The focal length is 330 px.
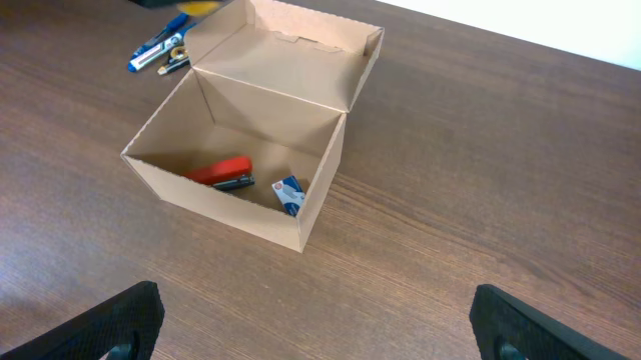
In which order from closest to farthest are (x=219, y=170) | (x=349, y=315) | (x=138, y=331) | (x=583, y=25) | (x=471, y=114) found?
(x=138, y=331), (x=349, y=315), (x=219, y=170), (x=471, y=114), (x=583, y=25)

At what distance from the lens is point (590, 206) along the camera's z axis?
407 mm

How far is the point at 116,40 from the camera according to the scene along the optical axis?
55.1 cm

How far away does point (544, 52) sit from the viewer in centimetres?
54.9

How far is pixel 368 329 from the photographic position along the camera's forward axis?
336mm

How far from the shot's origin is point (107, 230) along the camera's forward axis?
386mm

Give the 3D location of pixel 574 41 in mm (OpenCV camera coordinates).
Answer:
(434, -233, 544)

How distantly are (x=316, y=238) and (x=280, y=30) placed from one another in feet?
0.95

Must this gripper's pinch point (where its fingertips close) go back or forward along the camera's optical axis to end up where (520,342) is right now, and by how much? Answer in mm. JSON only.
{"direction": "back", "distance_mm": 22}

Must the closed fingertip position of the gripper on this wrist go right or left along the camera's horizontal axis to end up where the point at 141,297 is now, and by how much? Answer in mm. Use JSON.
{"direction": "left", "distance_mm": 46}

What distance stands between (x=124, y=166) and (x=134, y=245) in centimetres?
11.6

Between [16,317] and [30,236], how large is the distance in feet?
0.30

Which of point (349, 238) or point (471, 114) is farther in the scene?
point (471, 114)

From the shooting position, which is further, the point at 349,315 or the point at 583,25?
the point at 583,25

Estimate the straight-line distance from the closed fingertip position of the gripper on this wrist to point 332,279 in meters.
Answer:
0.28

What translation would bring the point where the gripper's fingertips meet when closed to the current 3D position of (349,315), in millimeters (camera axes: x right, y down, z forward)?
(33, 110, 248)

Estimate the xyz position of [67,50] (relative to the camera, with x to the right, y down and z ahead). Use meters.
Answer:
(-0.417, -0.215, 0.537)

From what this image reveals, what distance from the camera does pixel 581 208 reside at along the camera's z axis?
1.331 ft

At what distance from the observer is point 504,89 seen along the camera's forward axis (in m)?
0.51

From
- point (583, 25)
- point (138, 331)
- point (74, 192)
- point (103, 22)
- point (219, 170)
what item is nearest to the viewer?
point (138, 331)

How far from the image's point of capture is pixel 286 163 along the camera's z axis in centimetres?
43.5

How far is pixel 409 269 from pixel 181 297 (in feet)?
0.83

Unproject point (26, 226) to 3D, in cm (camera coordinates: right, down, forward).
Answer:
(-35.0, 5.8, 38.8)

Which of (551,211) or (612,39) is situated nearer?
(551,211)

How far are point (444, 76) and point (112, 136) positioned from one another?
506 millimetres

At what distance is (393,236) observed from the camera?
15.19 inches

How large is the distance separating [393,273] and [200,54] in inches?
13.44
